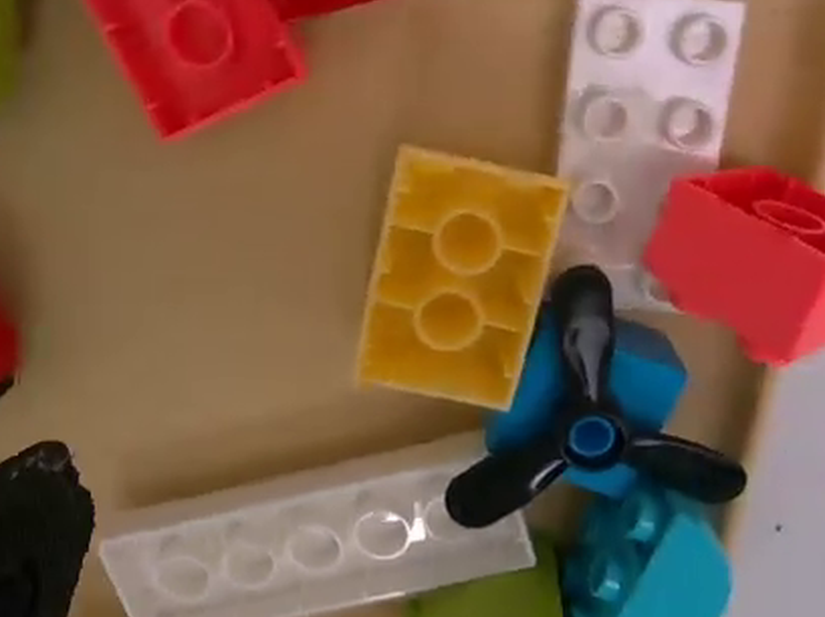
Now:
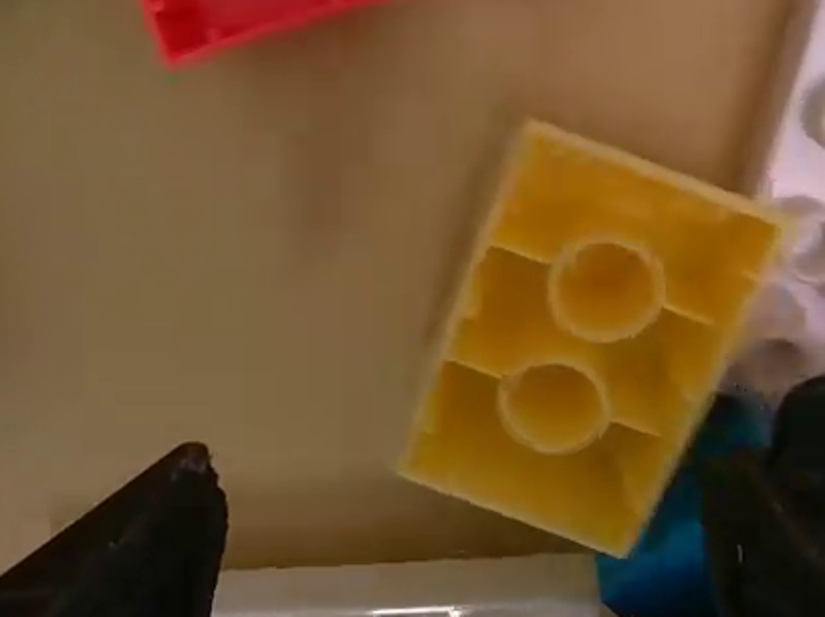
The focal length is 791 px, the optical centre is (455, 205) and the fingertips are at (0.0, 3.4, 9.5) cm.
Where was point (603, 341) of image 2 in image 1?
[471, 274]
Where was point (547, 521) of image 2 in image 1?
[459, 394]
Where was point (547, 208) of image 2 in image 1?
[424, 198]
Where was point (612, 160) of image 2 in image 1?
[456, 162]
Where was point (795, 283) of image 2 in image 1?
[587, 225]
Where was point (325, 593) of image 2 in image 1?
[323, 484]
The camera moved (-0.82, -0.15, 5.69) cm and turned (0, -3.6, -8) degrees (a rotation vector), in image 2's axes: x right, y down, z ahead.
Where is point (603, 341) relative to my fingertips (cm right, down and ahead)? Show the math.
In image 1: (471, 274)
Lens distortion: small
Without the rotation = (471, 274) rotated by (0, 3.6, 8) degrees = (511, 279)
Shift in x = 511 − 603 = -92 px
Pixels from centre = 511 − 455 = 56 px
Depth = (focal length × move right − pixels from centre × move ahead) / shift = (791 × (-0.82) − 56 × 5.69) / (-92) = (-648.62 − 318.64) / (-92) = -967.26 / (-92) = 10.5 cm
Right of the camera = (x − centre x) × depth / focal length = (603 − 455) × 10.5 / 791 = 2.0 cm
Down from the camera = (y − centre y) × depth / focal length = (341 − 205) × 10.5 / 791 = 1.8 cm
From the fingertips = (right, down, depth) − fingertips = (2.0, 1.8, 10.5) − (0.0, 3.4, 9.5) = (2.0, -1.6, 1.0) cm
Would the fingertips close on that exact spot? no
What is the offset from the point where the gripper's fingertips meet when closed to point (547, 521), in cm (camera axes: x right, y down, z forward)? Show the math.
In image 1: (459, 394)
Lens distortion: small
Without the rotation = (459, 394) rotated by (0, 3.6, 8) degrees = (482, 396)
Shift in y = 396 − 521 = -125 px
Pixels from centre = 396 − 205 = 191 px
Depth = (focal length × move down − pixels from centre × move ahead) / shift = (791 × (-0.15) − 191 × 5.69) / (-125) = (-118.65 − 1086.79) / (-125) = -1205.44 / (-125) = 9.6 cm
Right of the camera = (x − centre x) × depth / focal length = (547 − 455) × 9.6 / 791 = 1.1 cm
Down from the camera = (y − centre y) × depth / focal length = (521 − 205) × 9.6 / 791 = 3.8 cm
From the fingertips = (right, down, depth) − fingertips = (1.1, 3.8, 9.6) − (0.0, 3.4, 9.5) = (1.1, 0.4, 0.1) cm
Would the fingertips close on that exact spot? yes
